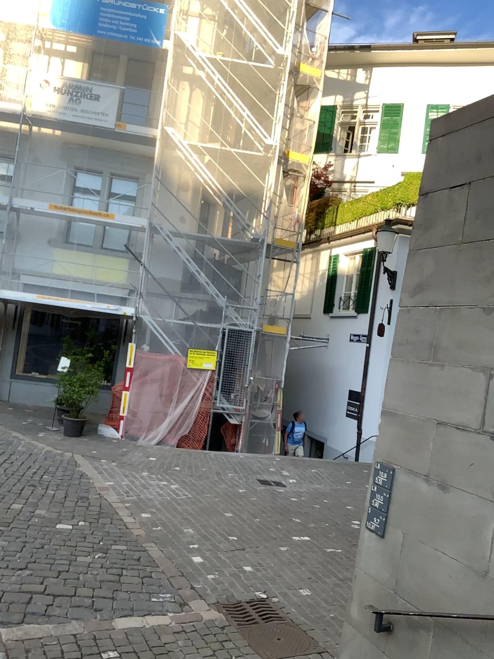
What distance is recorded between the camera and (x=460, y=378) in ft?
8.27

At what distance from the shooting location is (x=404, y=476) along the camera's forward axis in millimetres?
2723

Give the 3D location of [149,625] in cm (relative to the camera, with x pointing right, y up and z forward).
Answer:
(-73, -228, 414)

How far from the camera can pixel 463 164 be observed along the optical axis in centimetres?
274

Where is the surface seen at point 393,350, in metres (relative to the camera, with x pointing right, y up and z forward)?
(0.79, -0.15, 2.95)

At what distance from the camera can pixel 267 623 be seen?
14.6ft

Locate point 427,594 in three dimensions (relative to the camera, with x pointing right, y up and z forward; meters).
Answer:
(0.81, -1.22, 2.46)

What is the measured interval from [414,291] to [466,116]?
0.91 metres

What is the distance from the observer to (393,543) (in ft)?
8.88

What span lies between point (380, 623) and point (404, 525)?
514 mm

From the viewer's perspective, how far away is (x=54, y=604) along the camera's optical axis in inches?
167

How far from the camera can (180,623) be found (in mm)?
4254

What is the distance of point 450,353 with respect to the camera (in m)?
2.60

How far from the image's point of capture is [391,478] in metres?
2.81
